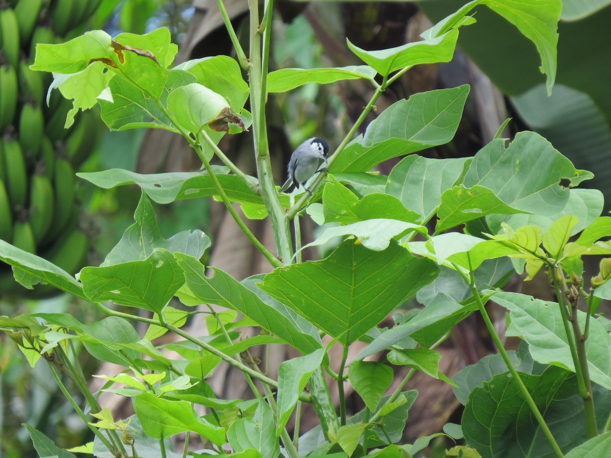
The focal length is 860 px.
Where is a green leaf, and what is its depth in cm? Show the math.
Pixel: (176, 184)
Edges: (77, 175), (287, 199)
Apparent size = sqrt((287 - 77)^2 + (199 - 175)^2) = 211 px
Physical size ≈ 34.6 cm
Distance from the camera = focal length * physical size / apparent size = 860 * 34.6 / 211 = 141.0 cm
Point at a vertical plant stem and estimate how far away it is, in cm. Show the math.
Pixel: (341, 385)
Edges: (341, 425), (344, 344)
Apparent size = sqrt((344 - 341)^2 + (425 - 344)^2) = 81 px
Physical size ≈ 11.0 cm
Distance from the camera = focal length * physical size / apparent size = 860 * 11.0 / 81 = 116.8 cm
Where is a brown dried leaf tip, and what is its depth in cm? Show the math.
Pixel: (225, 121)
Edges: (207, 124), (241, 119)
Apparent size = sqrt((241 - 207)^2 + (124 - 119)^2) = 34 px
Physical size ≈ 4.9 cm
Distance from the camera = focal length * physical size / apparent size = 860 * 4.9 / 34 = 123.9 cm
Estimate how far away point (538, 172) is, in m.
1.223
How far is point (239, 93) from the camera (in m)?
1.430
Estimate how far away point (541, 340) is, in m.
1.209
